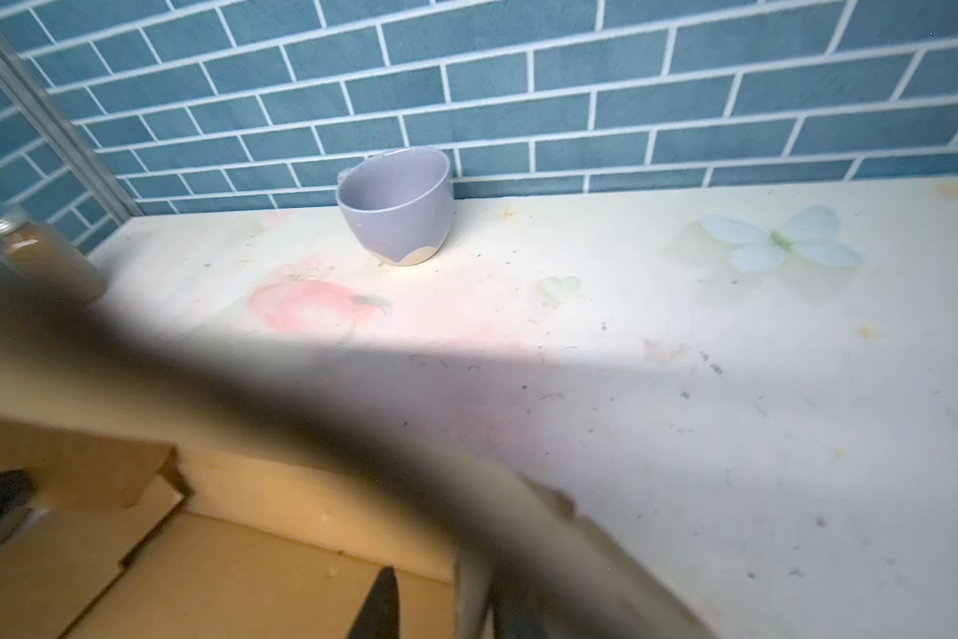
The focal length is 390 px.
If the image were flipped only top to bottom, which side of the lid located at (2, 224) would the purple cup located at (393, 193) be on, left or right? right
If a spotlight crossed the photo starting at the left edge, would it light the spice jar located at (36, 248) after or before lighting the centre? before
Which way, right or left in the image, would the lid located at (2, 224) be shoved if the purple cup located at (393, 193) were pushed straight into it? left
